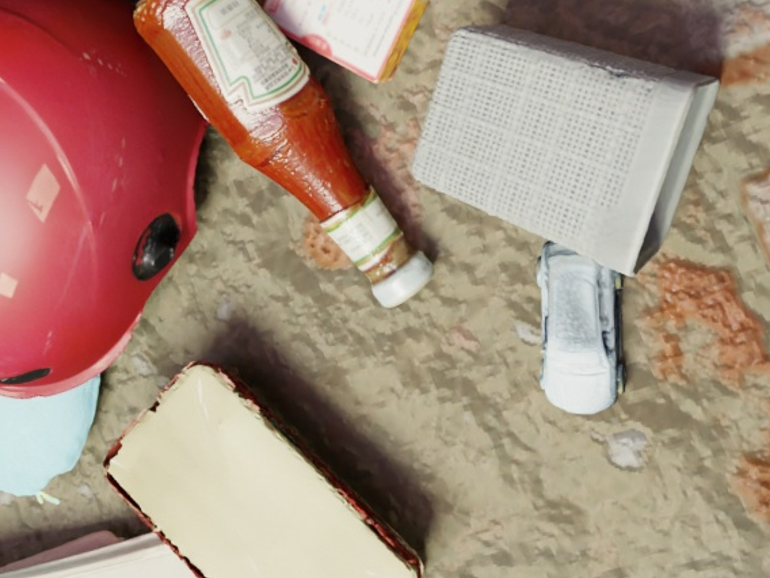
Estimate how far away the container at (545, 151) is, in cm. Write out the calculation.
Opposite edges: (432, 92), (686, 180)
Actual size ≈ 12.7 cm
Size in the image = √((686 − 432)² + (180 − 92)²) = 269 px
Focal length ≈ 1240 px
Distance from the camera = focal length × actual size / size in the image = 1240 × 12.7 / 269 = 58.5 cm
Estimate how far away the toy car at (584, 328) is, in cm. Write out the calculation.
Opposite edges: (577, 252), (581, 415)
Actual size ≈ 8.2 cm
Size in the image = √((581 − 577)² + (415 − 252)²) = 163 px
Distance from the camera = focal length × actual size / size in the image = 1240 × 8.2 / 163 = 62.4 cm
